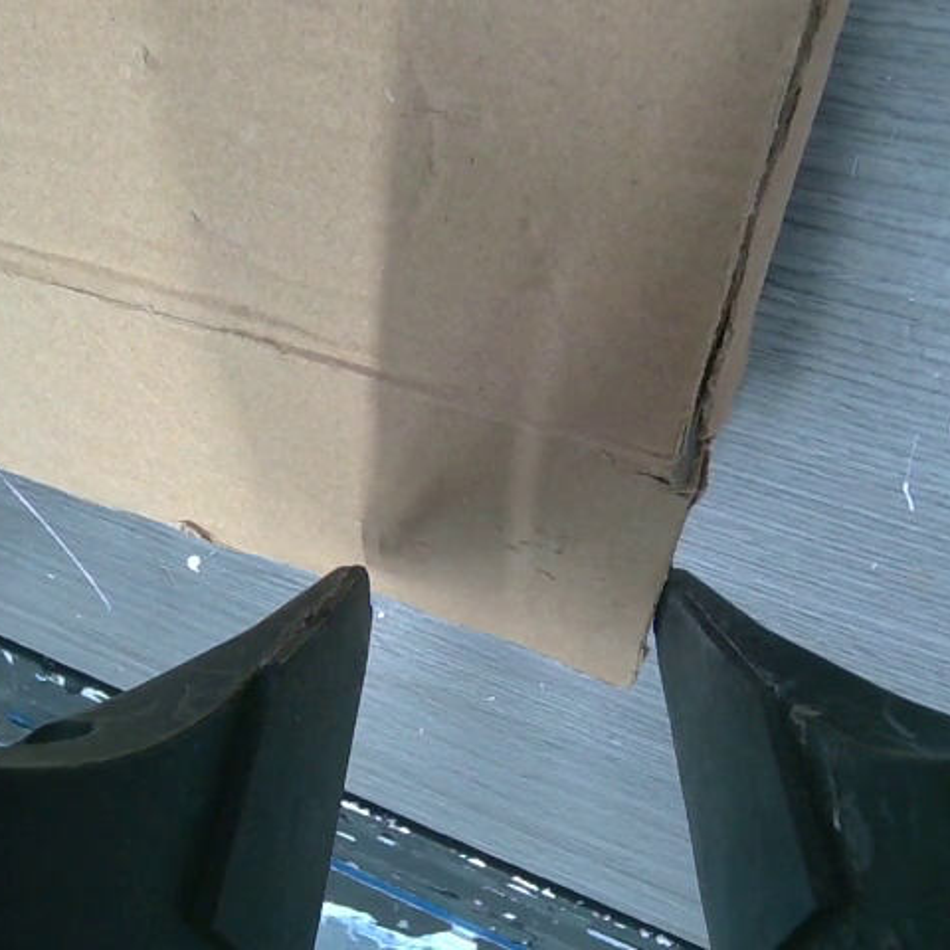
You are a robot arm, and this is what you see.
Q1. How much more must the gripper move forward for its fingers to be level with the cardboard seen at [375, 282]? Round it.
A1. 2 cm.

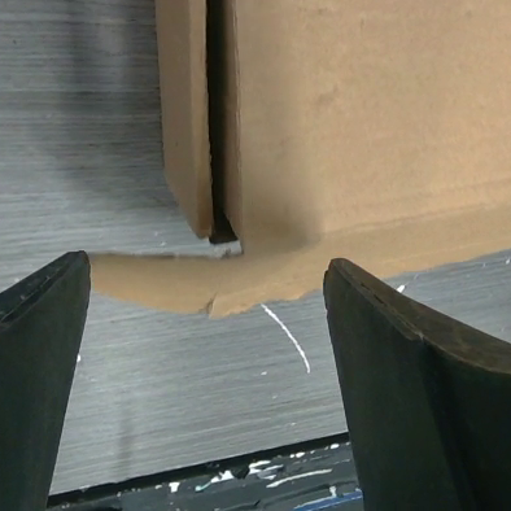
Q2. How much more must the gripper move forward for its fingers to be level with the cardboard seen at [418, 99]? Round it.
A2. 4 cm.

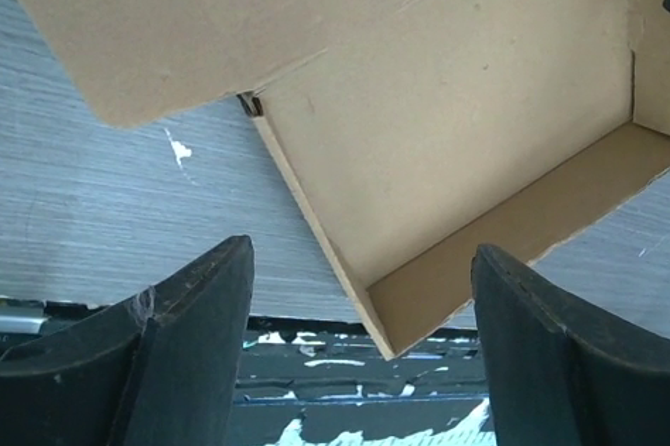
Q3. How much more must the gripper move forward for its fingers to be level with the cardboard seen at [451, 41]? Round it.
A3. 19 cm.

